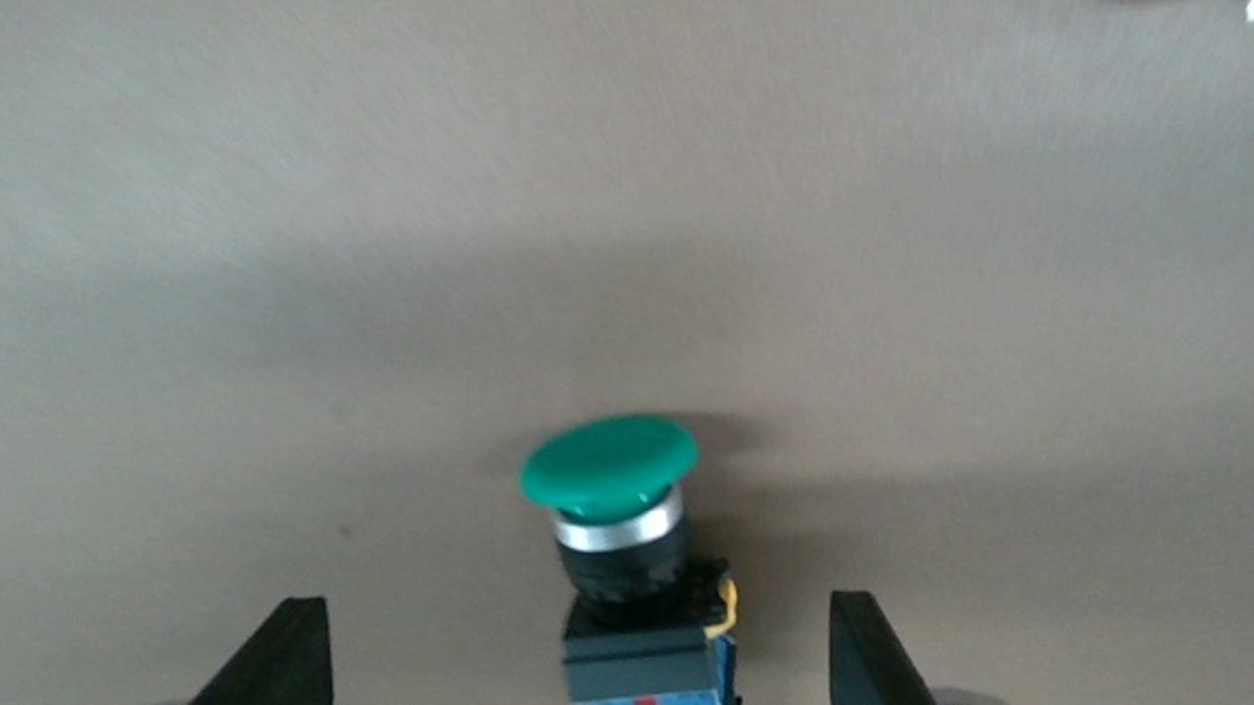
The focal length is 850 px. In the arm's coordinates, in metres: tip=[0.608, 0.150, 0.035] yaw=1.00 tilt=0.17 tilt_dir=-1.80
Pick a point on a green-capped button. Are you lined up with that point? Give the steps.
Green-capped button: pixel (604, 470)
Going straight down, the gripper lands at: (603, 570)
Offset right in the image ~ 0.000 m
Offset up in the image ~ 0.020 m
Image right, in the arm's axes = (cos(yaw), sin(yaw)) = (cos(1.00), sin(1.00)) = (0.540, 0.841)
Image up, in the arm's axes = (-sin(yaw), cos(yaw)) = (-0.841, 0.540)
Move = offset right * image right + offset up * image up = 0.000 * (0.540, 0.841) + 0.020 * (-0.841, 0.540) = (-0.017, 0.011) m
New position = tip + move = (0.608, 0.150) + (-0.017, 0.011) = (0.591, 0.161) m
Length of the move = sqrt((-0.017)**2 + 0.011**2) = 0.02025 m
Lined up (within 0.02 m)? 0.02025 >= 0.02, so no
